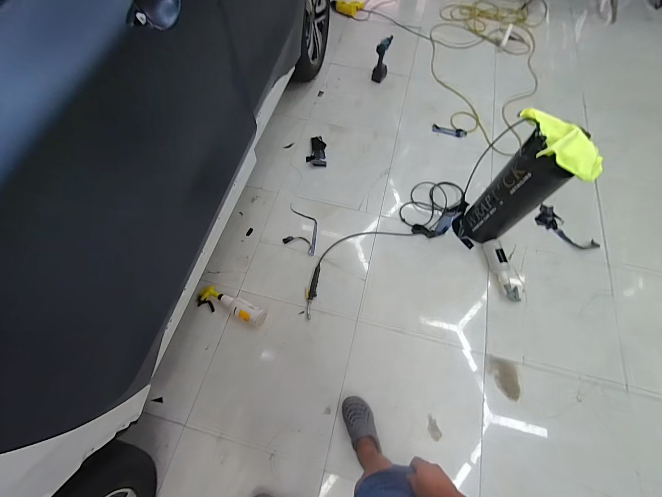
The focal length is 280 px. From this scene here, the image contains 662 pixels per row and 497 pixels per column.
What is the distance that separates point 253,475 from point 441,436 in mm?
778

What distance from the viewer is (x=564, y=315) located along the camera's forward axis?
1346mm

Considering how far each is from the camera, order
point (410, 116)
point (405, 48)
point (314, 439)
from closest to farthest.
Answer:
point (314, 439)
point (410, 116)
point (405, 48)

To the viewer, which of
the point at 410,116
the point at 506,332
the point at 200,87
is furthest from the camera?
the point at 410,116

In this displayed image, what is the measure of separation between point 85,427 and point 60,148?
653mm

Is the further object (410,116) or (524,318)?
(410,116)

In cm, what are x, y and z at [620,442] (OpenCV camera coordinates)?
(116.0, 77.8, 112.1)

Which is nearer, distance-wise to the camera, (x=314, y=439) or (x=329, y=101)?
(x=314, y=439)

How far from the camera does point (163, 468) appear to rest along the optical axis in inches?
44.50

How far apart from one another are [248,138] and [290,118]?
2.591ft

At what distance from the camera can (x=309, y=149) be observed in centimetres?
174.5

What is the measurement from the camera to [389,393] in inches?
48.30

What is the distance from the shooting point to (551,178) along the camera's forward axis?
1.002 m

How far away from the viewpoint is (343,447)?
1120mm

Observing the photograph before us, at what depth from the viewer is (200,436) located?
117.3 cm

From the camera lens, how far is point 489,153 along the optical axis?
1772 mm

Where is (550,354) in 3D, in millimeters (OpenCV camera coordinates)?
(988, 479, 1260)

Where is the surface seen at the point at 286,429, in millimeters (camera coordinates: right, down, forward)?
(-187, 766, 1185)

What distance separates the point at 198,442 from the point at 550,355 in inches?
62.13

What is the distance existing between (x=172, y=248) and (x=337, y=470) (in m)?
1.033

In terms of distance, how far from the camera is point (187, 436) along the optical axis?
1171 mm

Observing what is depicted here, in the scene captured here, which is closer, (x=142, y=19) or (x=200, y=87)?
(x=142, y=19)

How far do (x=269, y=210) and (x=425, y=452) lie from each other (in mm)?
1331
